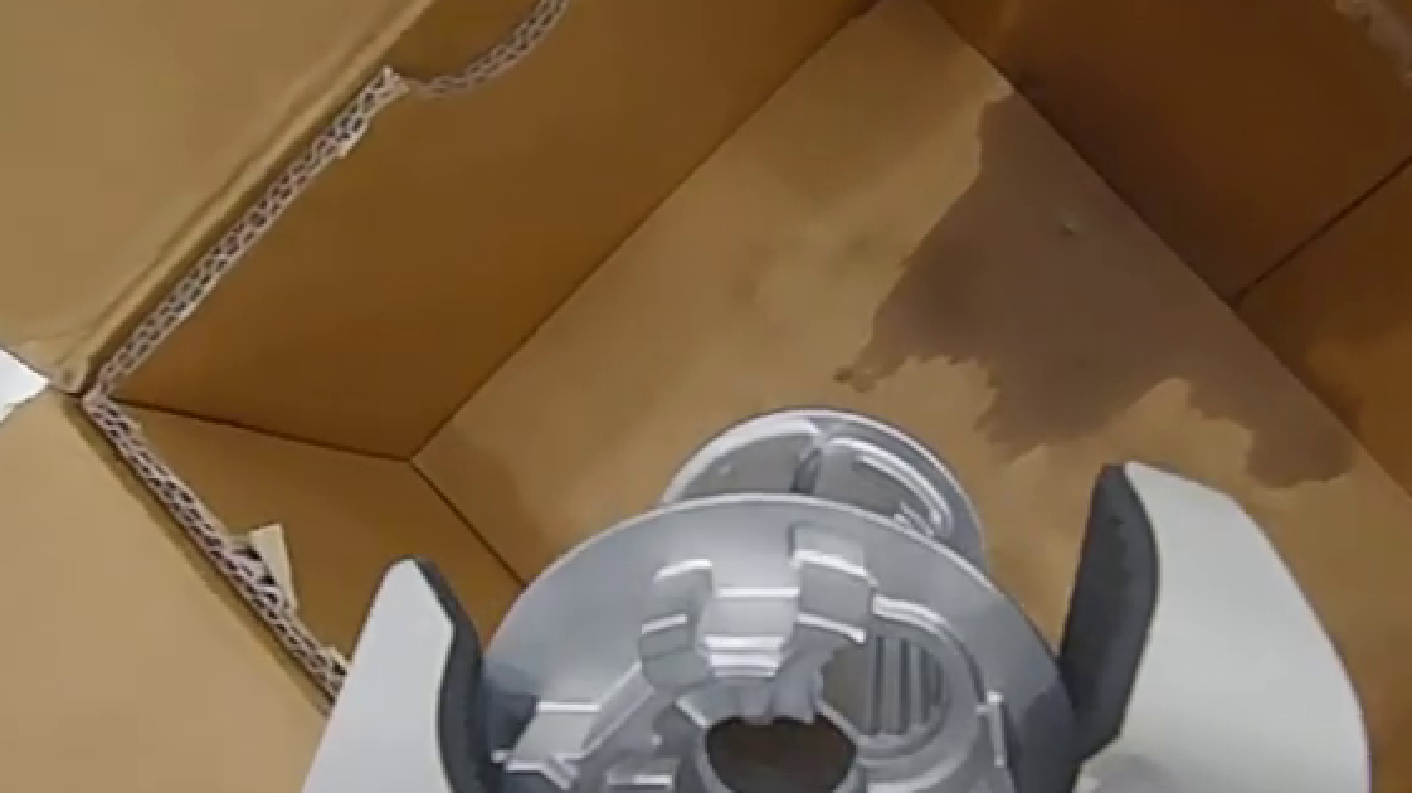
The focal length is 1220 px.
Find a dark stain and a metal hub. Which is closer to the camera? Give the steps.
Dark stain: at (992, 295), depth ≈ 37.4 cm
Metal hub: at (791, 665), depth ≈ 10.3 cm
Comparison: 10.3 < 37.4
Closer: metal hub
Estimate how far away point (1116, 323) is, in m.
0.371
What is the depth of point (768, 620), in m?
0.106
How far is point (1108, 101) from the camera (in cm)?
33.2
